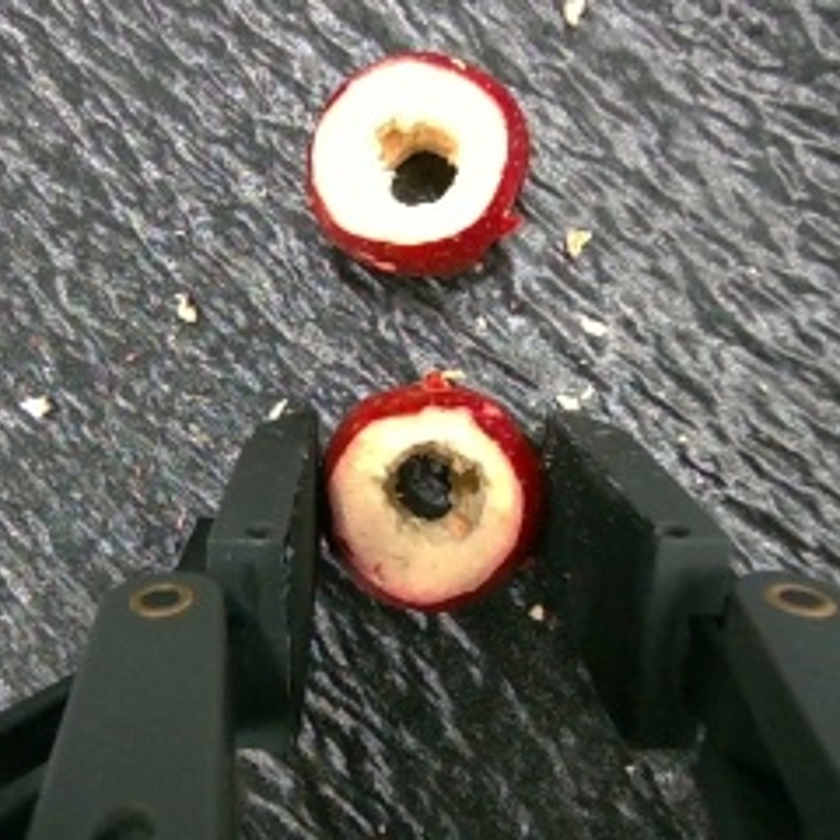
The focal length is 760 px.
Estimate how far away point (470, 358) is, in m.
0.116
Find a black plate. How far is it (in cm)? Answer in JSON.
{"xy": [824, 316], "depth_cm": 10.5}
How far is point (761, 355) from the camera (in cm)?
10.8
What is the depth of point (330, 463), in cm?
8.7
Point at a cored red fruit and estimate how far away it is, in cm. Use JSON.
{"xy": [477, 498], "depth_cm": 8.2}
